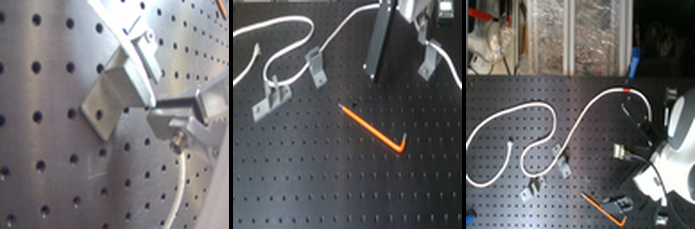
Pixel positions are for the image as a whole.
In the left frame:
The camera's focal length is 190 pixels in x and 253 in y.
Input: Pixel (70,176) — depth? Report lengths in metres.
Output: 0.130 metres
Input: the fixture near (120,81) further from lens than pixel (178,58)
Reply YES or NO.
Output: NO
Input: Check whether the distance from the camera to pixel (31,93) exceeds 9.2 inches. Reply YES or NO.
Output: NO
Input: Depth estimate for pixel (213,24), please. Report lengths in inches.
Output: 10.4 inches
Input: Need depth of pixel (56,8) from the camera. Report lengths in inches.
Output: 4.7 inches
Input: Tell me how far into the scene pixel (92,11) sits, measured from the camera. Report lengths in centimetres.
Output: 13.7 centimetres
